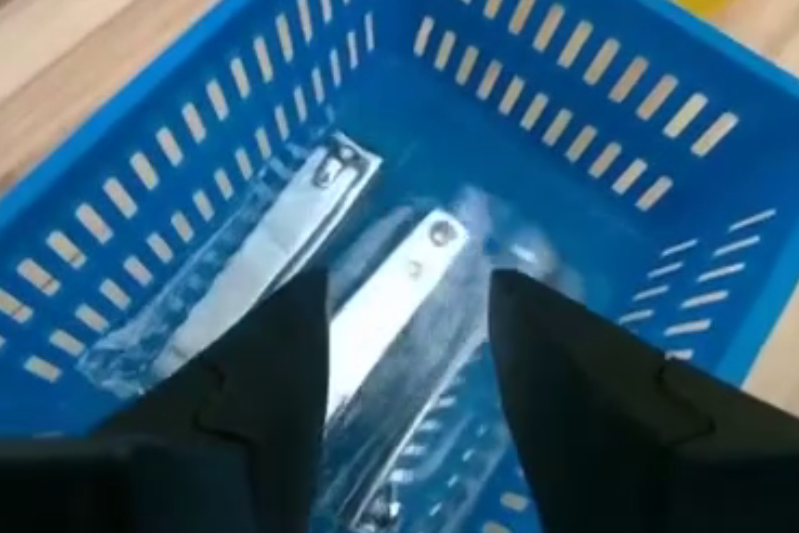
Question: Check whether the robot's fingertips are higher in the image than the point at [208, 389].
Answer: yes

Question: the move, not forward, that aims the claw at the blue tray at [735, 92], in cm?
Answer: 6.6 to the right, then 2.5 up

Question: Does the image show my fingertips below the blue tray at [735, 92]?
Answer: yes

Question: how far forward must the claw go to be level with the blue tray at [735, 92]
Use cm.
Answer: 3.9

